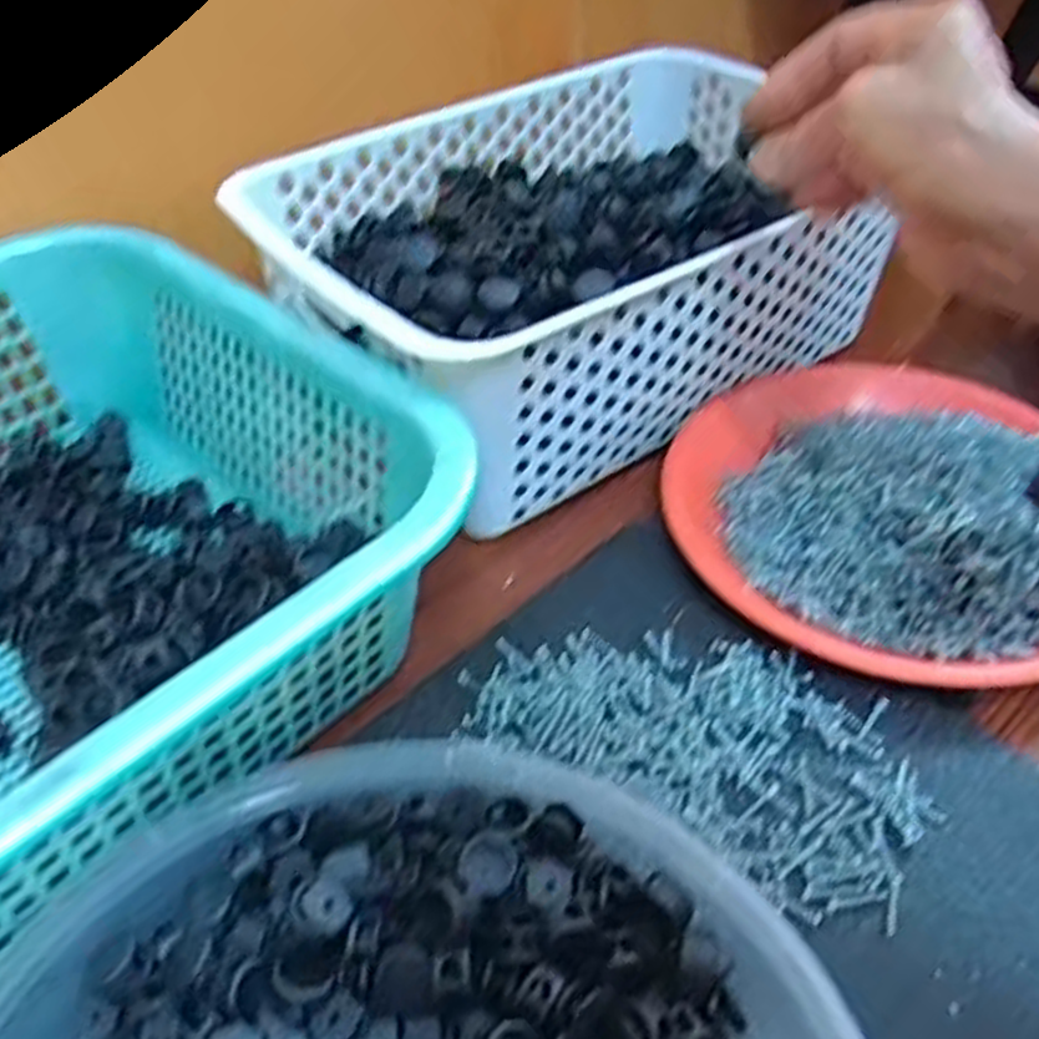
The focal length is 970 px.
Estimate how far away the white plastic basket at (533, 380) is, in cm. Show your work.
Endpoints: (309, 322), (762, 72)
Actual size ≈ 26.2 cm
Size in the image = √((762 - 309)² + (322 - 72)²) = 517 px
Distance = focal length · actual size / size in the image = 970 · 26.2 / 517 = 49.2 cm
